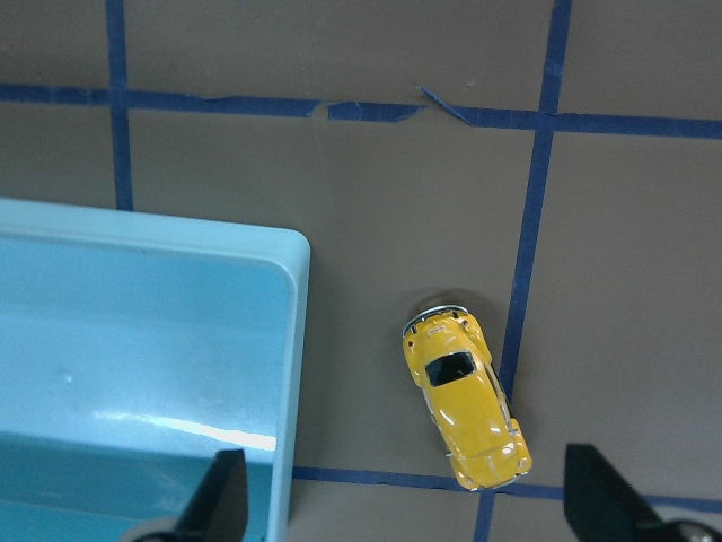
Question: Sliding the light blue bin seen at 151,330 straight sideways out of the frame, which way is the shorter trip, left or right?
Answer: Left.

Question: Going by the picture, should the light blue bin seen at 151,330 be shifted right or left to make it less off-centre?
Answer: Right.

